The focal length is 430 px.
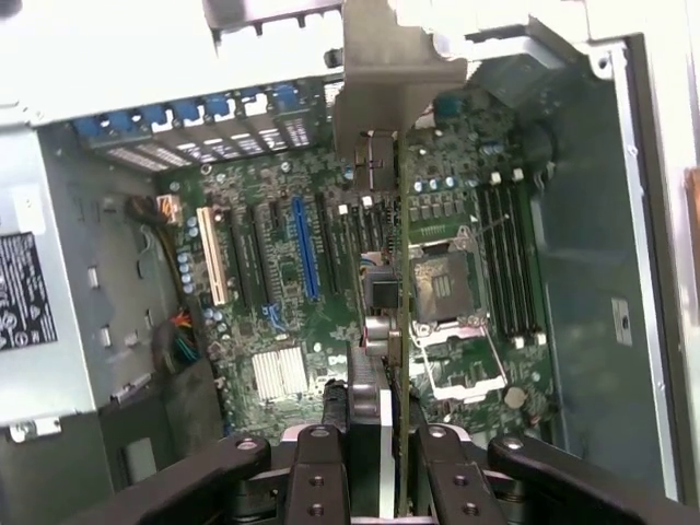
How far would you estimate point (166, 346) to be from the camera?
322 mm

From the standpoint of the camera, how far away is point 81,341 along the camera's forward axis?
0.244 m

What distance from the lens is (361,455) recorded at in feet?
0.365

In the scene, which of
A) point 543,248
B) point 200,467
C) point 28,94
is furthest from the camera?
point 543,248

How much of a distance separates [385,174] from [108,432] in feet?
0.757

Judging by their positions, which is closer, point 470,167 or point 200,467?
point 200,467

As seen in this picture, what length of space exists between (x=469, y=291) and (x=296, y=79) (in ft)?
0.799

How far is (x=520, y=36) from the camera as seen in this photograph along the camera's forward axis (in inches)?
9.83

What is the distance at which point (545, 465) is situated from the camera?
3.59 inches

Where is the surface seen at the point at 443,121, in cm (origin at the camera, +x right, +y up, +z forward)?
(8.4, 13.0, 38.3)

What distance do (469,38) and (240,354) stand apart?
307mm

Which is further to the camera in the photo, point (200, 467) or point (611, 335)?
point (611, 335)

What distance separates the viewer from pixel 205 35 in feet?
1.280

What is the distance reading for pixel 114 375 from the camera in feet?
0.886

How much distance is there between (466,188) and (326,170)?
4.98 inches

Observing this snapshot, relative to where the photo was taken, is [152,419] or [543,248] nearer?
[152,419]

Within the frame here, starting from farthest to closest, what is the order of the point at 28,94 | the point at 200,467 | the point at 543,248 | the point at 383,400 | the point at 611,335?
the point at 543,248 > the point at 611,335 > the point at 28,94 > the point at 383,400 > the point at 200,467

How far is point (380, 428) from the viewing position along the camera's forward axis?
111 mm

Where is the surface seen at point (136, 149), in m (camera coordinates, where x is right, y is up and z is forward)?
(-0.146, 0.081, 0.293)

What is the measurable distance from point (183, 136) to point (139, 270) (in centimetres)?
11.0

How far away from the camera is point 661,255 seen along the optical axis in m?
0.243

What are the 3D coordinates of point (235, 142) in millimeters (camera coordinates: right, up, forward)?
(-87, 96, 330)

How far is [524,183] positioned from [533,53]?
151 millimetres
